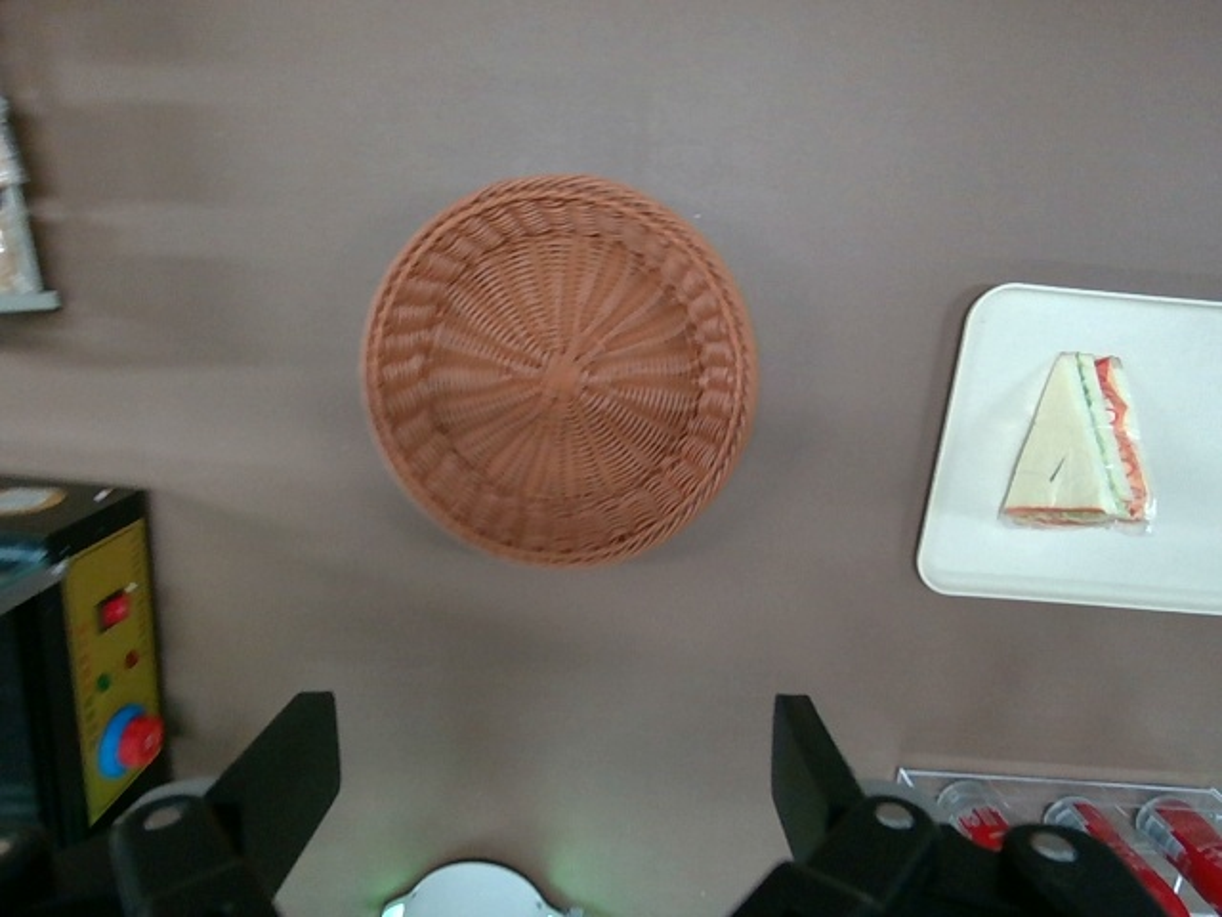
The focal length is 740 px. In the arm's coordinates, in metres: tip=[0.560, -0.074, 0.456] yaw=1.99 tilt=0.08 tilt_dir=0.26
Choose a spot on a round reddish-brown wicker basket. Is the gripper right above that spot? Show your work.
Round reddish-brown wicker basket: pixel (562, 344)
Spot straight below the gripper: (604, 400)
Offset right in the picture: about -0.032 m
Offset up in the picture: about 0.045 m
Picture right, in the arm's axes = (cos(yaw), sin(yaw)) = (cos(1.99), sin(1.99)) = (-0.407, 0.913)
Picture up, in the arm's axes = (-sin(yaw), cos(yaw)) = (-0.913, -0.407)
Move = offset right * picture right + offset up * picture up = -0.032 * (-0.407, 0.913) + 0.045 * (-0.913, -0.407) = (-0.028, -0.048) m
Goal = tip + move = (0.560, -0.074) + (-0.028, -0.048) = (0.532, -0.122) m
Distance to move = sqrt((-0.028)^2 + (-0.048)^2) = 0.056 m
Lined up (within 0.02 m)? 0.056 >= 0.02, so no
